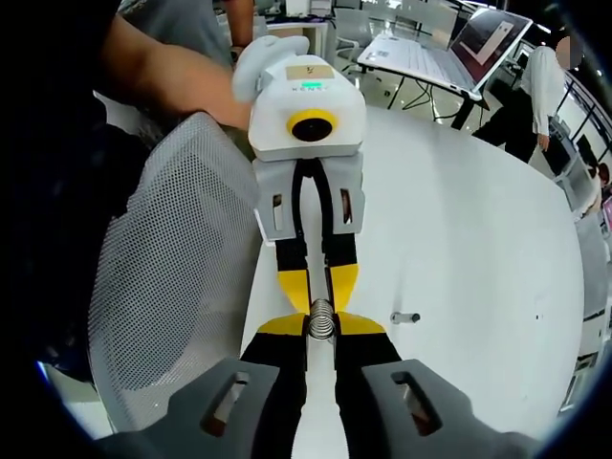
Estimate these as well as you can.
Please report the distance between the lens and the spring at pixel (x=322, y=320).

0.113m

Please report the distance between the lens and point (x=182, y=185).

0.189m

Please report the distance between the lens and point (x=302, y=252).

0.150m

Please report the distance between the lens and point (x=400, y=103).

1.698m

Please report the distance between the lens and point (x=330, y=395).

0.190m

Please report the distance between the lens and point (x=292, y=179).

0.144m

